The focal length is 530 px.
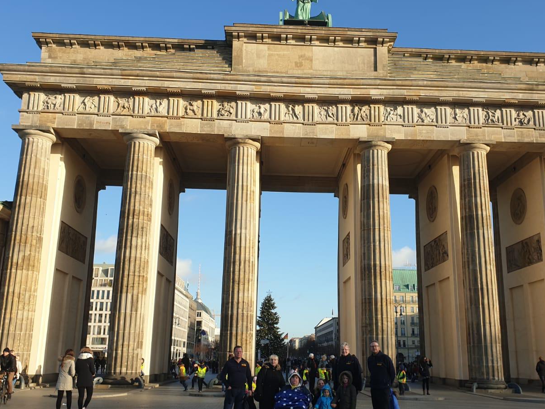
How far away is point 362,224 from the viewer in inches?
1034

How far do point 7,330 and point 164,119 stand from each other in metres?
12.2

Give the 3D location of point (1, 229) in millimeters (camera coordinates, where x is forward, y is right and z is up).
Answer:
(28232, -14354, -1315)

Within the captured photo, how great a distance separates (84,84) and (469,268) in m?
20.9

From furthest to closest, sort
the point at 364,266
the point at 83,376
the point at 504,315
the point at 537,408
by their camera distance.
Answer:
the point at 504,315 > the point at 364,266 > the point at 537,408 > the point at 83,376

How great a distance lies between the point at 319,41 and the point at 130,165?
12042 mm

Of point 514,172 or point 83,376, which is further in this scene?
point 514,172

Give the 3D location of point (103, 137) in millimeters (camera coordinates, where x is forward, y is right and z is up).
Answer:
(27364, -8618, 3422)

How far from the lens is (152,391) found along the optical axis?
22757 millimetres

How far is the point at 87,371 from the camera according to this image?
1296cm

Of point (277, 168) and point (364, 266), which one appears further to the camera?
point (277, 168)

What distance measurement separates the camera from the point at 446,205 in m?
29.3

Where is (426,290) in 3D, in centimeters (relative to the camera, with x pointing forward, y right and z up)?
(3279, 960, -538)

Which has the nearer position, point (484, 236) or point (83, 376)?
point (83, 376)

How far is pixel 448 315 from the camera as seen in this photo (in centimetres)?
2874

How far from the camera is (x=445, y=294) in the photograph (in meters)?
29.4

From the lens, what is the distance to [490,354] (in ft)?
79.0

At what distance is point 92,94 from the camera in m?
27.1

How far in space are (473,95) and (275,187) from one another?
14.1m

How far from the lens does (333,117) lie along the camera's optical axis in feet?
89.6

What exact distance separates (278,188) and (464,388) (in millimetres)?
17292

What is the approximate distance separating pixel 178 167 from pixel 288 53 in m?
9.92

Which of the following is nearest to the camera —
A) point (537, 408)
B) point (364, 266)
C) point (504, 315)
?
point (537, 408)
